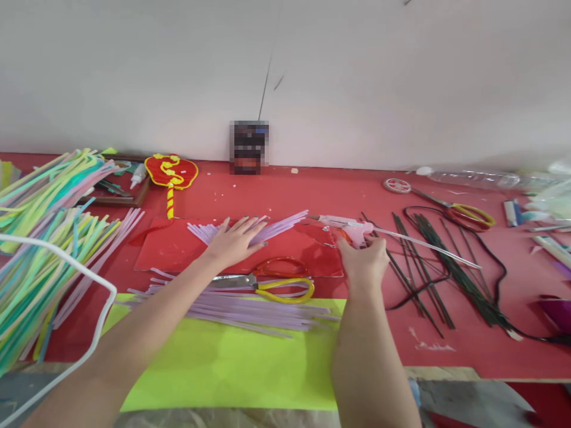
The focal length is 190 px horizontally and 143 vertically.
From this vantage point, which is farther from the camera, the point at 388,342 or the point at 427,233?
the point at 427,233

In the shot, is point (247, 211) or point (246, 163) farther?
point (246, 163)

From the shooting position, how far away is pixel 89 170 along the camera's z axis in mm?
322

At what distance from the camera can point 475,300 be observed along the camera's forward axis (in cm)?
45.9

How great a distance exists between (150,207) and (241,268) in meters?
0.283

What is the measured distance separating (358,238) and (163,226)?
39.8 cm

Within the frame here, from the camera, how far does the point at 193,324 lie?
0.879 ft

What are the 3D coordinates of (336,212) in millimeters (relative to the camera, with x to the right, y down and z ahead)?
(119, -6, 521)

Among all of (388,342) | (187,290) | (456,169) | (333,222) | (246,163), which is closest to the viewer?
(187,290)

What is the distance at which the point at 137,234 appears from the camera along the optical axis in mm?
326

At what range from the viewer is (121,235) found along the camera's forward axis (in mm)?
313

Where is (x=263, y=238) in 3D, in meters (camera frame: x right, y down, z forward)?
(-0.048, 0.067, 0.388)

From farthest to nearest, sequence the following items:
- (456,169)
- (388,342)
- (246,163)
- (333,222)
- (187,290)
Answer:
(456,169), (246,163), (333,222), (388,342), (187,290)

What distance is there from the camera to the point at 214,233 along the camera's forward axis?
37.2cm

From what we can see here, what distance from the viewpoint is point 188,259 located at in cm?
32.8

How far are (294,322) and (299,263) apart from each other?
0.126 meters

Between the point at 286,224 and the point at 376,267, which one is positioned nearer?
the point at 376,267

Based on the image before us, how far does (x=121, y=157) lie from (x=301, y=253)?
0.591 meters

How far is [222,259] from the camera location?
0.300 metres

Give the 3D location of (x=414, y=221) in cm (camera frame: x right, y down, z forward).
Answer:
(30.7, 2.6, 56.9)

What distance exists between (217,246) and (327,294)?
234 mm

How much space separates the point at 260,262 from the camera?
0.359 m

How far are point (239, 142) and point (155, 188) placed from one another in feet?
0.869
